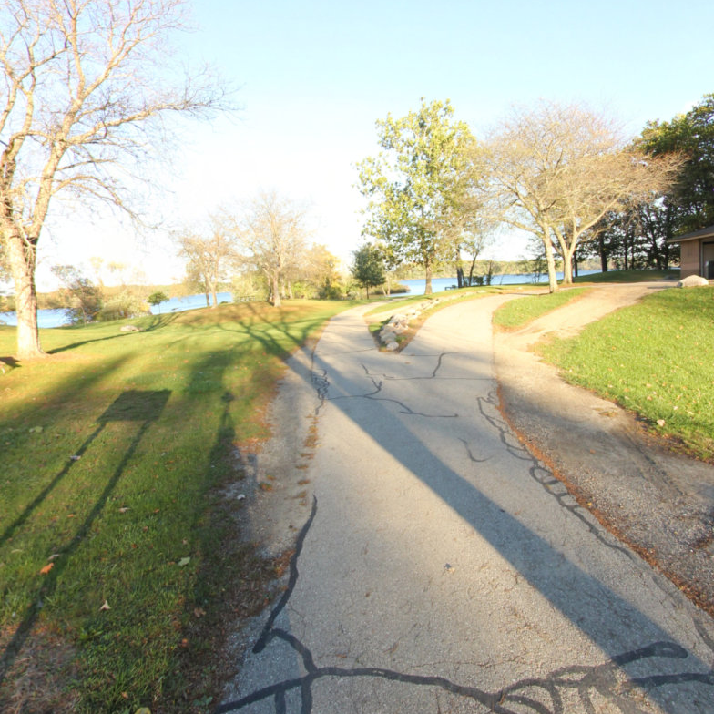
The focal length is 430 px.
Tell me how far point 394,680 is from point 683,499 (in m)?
3.48

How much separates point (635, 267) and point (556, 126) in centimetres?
3532

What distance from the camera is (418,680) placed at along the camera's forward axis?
8.62 ft

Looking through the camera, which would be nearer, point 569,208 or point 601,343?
point 601,343

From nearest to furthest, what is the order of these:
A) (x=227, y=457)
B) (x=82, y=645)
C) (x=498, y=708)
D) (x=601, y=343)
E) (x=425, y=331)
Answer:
(x=498, y=708) → (x=82, y=645) → (x=227, y=457) → (x=601, y=343) → (x=425, y=331)

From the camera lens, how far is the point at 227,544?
13.5 feet

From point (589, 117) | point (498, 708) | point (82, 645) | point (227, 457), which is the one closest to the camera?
point (498, 708)

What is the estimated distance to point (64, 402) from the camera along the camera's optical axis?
926 centimetres

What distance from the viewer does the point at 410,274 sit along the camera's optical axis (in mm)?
46664

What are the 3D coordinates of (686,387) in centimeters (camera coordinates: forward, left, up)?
(743, -577, -50)

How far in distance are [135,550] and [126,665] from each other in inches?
52.1

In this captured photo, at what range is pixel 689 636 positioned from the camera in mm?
2789

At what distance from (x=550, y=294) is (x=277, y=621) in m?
22.3

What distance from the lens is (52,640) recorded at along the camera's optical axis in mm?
3062

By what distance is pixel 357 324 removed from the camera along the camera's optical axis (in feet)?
63.8

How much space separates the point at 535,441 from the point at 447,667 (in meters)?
3.87

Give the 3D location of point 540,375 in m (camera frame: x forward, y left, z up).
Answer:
(9.24, -3.97, -0.35)

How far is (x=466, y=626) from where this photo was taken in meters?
2.99

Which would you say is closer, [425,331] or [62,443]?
[62,443]

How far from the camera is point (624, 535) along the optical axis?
3.83 m

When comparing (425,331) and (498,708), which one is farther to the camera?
(425,331)

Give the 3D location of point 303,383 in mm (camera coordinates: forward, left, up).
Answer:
(9992, 1184, -551)

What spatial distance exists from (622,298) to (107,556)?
67.7 feet
